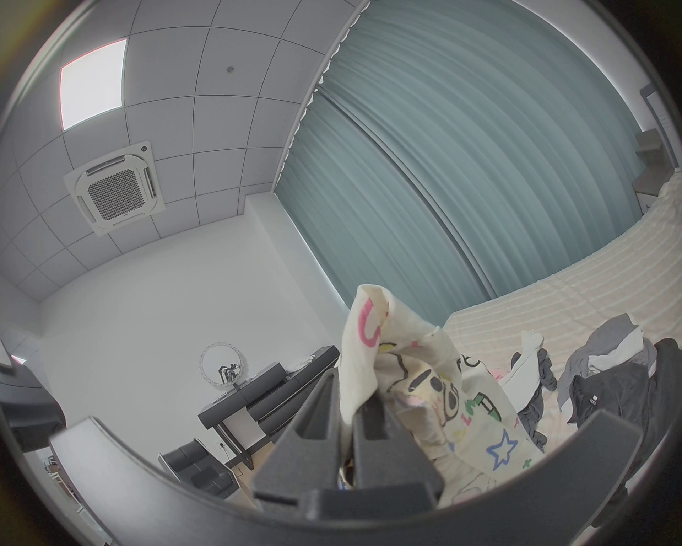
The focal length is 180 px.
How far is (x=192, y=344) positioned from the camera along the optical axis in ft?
5.359

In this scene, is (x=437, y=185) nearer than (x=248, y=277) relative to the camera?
Yes

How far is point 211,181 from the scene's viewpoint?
1.805 meters

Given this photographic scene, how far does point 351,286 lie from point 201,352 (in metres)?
1.914

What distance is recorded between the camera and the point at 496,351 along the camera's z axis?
1.930ft

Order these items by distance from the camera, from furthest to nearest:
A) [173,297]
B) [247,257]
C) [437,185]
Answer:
[247,257], [173,297], [437,185]

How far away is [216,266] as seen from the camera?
2.161 m

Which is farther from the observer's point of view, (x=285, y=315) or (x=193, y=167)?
(x=285, y=315)

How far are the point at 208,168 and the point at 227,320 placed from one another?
5.838 ft

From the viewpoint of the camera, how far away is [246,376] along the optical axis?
177.5cm

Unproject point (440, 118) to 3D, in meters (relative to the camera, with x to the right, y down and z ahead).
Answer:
(0.679, -1.053, 0.919)

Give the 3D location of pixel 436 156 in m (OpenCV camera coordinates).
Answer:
(0.673, -0.812, 1.063)

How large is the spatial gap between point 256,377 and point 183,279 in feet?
4.978

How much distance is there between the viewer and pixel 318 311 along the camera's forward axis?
7.269 feet

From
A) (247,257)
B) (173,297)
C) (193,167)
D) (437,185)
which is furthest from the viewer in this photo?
(247,257)

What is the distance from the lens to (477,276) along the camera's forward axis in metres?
1.170

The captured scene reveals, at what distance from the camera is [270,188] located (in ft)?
8.598

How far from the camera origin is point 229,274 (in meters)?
2.195

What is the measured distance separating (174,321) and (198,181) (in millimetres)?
1654

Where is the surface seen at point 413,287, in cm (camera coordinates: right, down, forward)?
(67.2, 12.8, 161.8)

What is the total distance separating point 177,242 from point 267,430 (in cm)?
256.1

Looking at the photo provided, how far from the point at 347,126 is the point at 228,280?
2231mm
